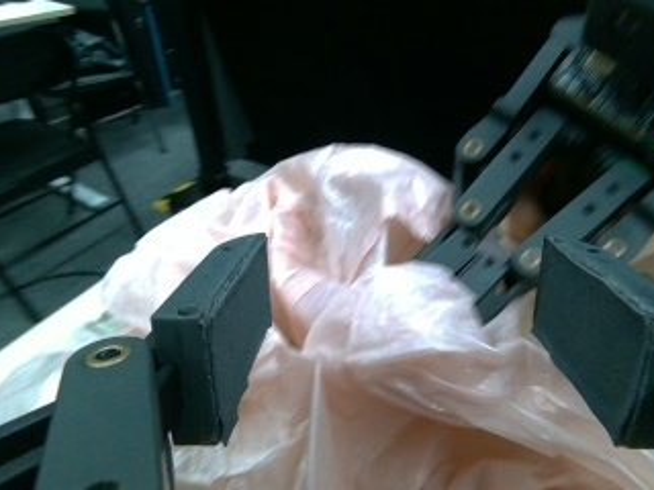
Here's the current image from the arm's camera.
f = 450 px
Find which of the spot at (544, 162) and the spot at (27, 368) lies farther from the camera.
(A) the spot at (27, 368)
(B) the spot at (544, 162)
A
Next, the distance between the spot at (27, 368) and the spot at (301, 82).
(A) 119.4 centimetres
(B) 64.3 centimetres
A
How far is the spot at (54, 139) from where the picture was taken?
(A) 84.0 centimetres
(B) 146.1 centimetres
B
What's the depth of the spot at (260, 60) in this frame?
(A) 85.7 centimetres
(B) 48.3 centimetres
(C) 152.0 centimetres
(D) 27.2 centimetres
C
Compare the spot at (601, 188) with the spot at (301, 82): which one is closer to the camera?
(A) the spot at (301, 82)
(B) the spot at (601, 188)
B
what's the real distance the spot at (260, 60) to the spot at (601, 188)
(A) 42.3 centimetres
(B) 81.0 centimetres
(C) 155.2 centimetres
C
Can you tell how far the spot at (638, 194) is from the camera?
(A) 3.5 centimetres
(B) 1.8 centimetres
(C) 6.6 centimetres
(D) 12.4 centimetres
D
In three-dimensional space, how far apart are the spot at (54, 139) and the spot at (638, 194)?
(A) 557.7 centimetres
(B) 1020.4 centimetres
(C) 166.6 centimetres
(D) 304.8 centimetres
C
